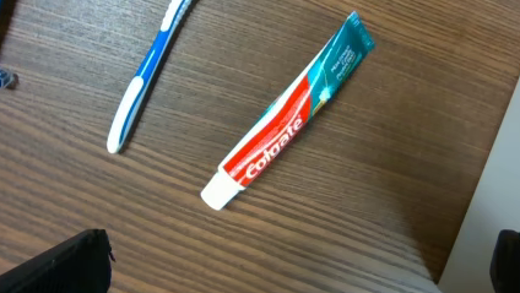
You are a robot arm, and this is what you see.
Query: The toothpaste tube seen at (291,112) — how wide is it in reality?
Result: approximately 0.022 m
